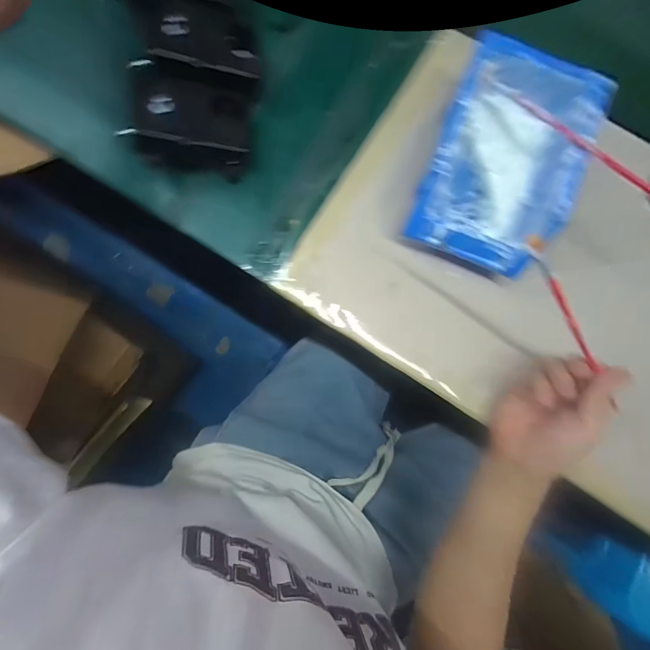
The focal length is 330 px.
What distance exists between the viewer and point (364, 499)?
45.4 centimetres

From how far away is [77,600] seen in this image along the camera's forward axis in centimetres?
14.4

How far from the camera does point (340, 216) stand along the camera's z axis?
0.35 meters

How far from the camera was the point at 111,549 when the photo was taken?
176 millimetres

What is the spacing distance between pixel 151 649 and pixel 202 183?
357mm

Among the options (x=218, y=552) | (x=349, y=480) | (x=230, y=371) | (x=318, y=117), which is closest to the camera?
(x=218, y=552)

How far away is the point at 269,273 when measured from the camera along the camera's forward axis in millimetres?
347

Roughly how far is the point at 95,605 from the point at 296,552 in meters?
0.20

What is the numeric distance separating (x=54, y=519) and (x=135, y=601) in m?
0.06

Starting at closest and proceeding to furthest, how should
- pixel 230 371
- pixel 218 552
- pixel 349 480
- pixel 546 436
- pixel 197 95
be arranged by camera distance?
1. pixel 218 552
2. pixel 546 436
3. pixel 197 95
4. pixel 349 480
5. pixel 230 371

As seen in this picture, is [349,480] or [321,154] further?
[349,480]

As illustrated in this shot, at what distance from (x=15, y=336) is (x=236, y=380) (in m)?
0.69

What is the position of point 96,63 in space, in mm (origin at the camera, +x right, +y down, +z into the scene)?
(-249, -285, 364)

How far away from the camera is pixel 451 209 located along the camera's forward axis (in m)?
0.36

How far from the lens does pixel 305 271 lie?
0.35 metres

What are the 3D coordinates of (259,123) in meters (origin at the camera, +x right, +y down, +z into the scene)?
(-0.070, -0.214, 0.355)

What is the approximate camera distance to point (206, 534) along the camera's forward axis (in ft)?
0.78

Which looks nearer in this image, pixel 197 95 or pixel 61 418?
pixel 197 95

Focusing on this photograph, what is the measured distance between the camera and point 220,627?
17.1 centimetres

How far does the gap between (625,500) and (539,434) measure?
348 mm

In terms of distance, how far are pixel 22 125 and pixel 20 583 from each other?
1.456 feet

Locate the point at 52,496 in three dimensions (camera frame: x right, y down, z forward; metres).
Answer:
(-0.145, 0.091, 0.178)

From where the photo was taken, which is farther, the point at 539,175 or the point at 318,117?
the point at 318,117
